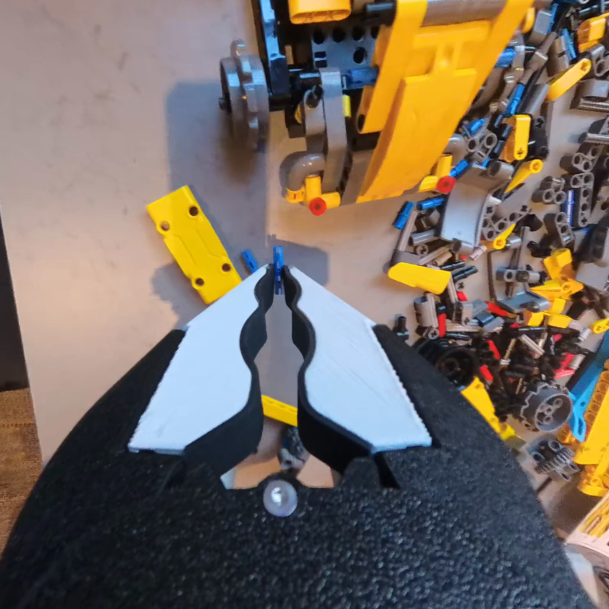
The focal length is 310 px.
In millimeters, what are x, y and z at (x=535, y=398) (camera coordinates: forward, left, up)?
(228, -157, -64)

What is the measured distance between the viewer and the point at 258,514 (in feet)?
0.16

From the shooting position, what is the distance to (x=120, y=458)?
0.06 m

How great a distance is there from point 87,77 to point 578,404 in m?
0.36

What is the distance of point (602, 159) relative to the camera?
19.6cm

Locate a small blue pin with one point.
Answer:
(278, 270)

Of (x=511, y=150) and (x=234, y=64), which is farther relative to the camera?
(x=511, y=150)

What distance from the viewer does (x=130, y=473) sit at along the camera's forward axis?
2.23 inches

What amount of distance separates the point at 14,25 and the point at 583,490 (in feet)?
1.46

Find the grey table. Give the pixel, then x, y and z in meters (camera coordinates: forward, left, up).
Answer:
(94,99), at (0.132, 0.097, 0.094)

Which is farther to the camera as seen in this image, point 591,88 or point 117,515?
point 591,88

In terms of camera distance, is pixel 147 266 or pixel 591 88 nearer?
pixel 147 266

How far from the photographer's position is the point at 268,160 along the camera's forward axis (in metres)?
0.16

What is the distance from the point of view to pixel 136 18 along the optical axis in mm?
129

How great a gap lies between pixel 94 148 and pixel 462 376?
0.24 m

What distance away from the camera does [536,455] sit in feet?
0.82

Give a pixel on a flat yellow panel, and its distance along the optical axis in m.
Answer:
[193,247], 0.153 m

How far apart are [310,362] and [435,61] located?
97mm

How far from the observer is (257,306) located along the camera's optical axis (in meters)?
0.10

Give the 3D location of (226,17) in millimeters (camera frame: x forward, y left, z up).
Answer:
(137, 37, 132)
